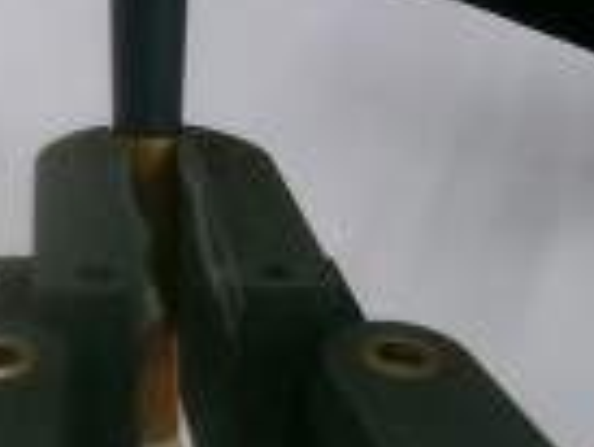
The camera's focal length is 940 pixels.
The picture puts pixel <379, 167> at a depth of 423 millimetres.
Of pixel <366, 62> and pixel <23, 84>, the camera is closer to pixel <23, 84>.
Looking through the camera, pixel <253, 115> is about 424 millimetres away.
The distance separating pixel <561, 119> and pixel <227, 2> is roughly 171 millimetres.
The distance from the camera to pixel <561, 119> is 495 millimetres.
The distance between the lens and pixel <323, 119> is 436 millimetres.
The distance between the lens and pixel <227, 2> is 489 millimetres.
